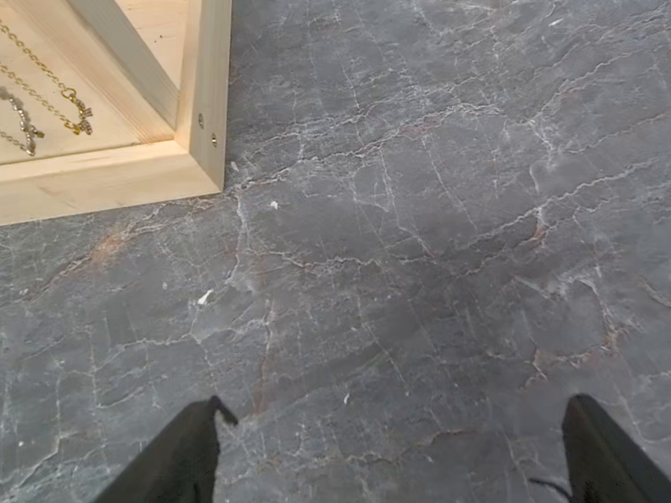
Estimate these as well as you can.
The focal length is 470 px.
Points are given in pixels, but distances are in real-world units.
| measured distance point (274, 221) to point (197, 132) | 5.1 centimetres |
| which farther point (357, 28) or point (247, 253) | point (357, 28) |
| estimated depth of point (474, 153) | 21.9 centimetres |
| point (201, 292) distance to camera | 22.0 centimetres |
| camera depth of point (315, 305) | 20.9 centimetres |
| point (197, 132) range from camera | 21.3 centimetres |
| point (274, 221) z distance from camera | 22.5 centimetres |
